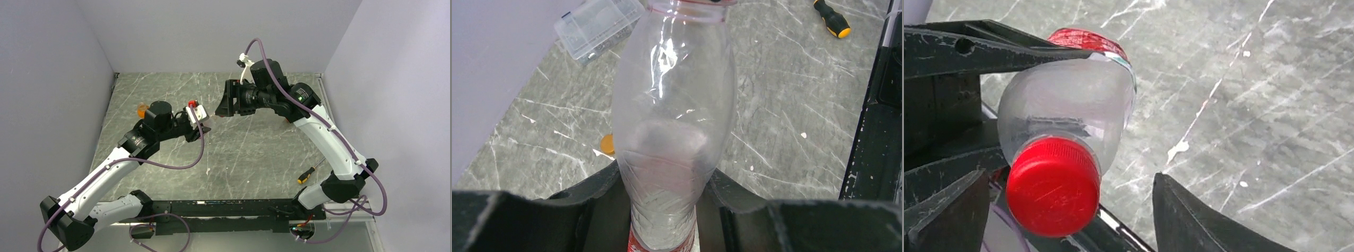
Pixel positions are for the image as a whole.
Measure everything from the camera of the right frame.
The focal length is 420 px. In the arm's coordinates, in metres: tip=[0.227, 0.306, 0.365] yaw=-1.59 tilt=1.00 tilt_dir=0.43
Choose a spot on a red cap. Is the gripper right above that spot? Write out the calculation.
Red cap: at (1053, 186)
Where the gripper would land: (1267, 141)
Offset right in the image: about 0.003 m
Offset up in the image: about -0.001 m
Image right, in the arm's axes = (cos(yaw), sin(yaw)) = (cos(-1.59), sin(-1.59)) = (-0.019, -1.000)
Image up, in the arm's axes = (-sin(yaw), cos(yaw)) = (1.000, -0.019)
Move = offset right * image right + offset up * image up = 0.003 * (-0.019, -1.000) + (-0.001) * (1.000, -0.019) = (-0.001, -0.003) m
Goal = tip + move = (0.227, 0.306) + (-0.001, -0.003) = (0.226, 0.303) m
Distance to move = sqrt((-0.001)^2 + (-0.003)^2) = 0.003 m
Lined up (within 0.02 m)? 0.003 < 0.02, so yes
